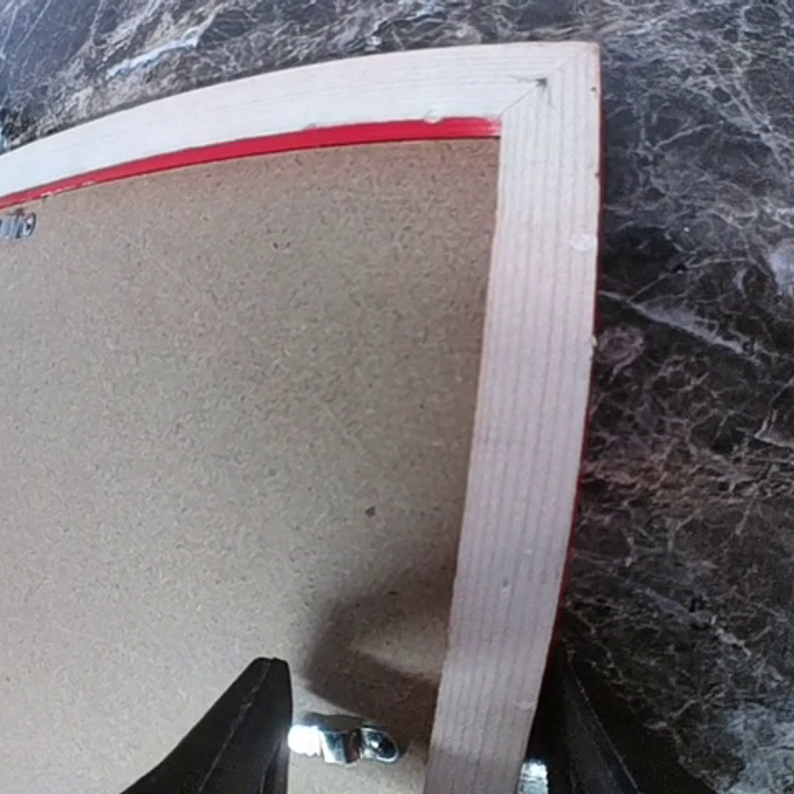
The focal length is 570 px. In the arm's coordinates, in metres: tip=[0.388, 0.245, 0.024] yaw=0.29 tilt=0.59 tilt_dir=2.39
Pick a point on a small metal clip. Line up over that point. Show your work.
Small metal clip: at (343, 740)
Going straight down, the gripper lands at: (426, 674)
Error right in the picture ~ -0.015 m
Error up in the picture ~ -0.014 m
Picture right, in the arm's axes = (cos(yaw), sin(yaw)) = (cos(0.29), sin(0.29)) = (0.958, 0.286)
Picture up, in the arm's axes = (-sin(yaw), cos(yaw)) = (-0.286, 0.958)
Move = error right * picture right + error up * picture up = -0.015 * (0.958, 0.286) + (-0.014) * (-0.286, 0.958) = (-0.010, -0.018) m
Goal = tip + move = (0.388, 0.245) + (-0.010, -0.018) = (0.378, 0.227) m
Distance to move = sqrt((-0.010)**2 + (-0.018)**2) = 0.021 m
Lined up to begin with (within 0.02 m)? 0.021 >= 0.02, so no
